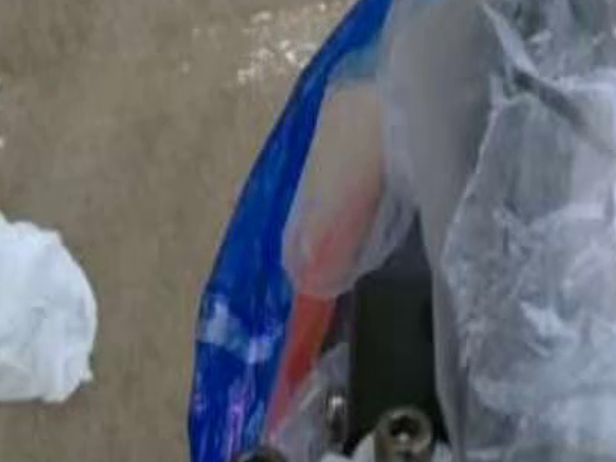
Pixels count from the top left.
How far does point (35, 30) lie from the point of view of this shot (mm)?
537
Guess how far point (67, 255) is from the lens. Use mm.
483
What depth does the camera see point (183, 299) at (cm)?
50.9
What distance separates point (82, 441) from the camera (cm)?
45.7
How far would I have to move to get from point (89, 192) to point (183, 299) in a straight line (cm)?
8.1
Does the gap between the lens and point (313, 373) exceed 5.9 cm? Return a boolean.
true
